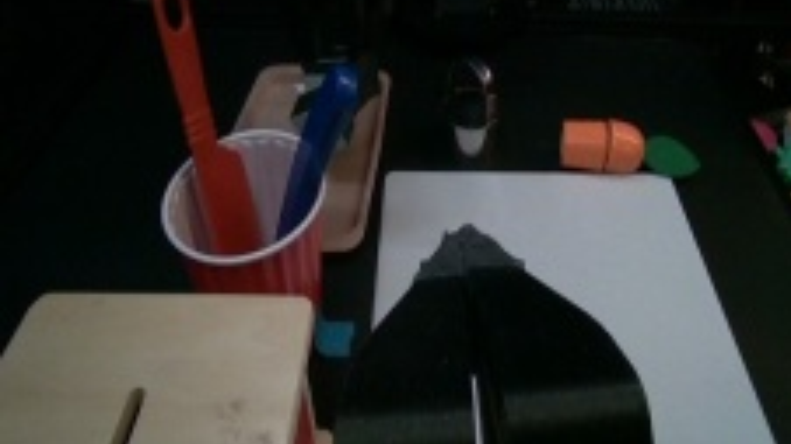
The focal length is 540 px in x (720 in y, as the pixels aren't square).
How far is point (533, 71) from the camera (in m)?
0.53
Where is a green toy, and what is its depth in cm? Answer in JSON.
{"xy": [666, 159], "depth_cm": 44.0}
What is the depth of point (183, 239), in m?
0.28
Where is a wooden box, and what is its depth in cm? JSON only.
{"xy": [145, 438], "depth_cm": 20.1}
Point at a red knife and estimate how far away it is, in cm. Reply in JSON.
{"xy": [176, 54], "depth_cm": 28.4}
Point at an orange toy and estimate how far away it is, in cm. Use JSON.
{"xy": [603, 145], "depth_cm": 41.7}
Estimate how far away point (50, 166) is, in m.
0.44
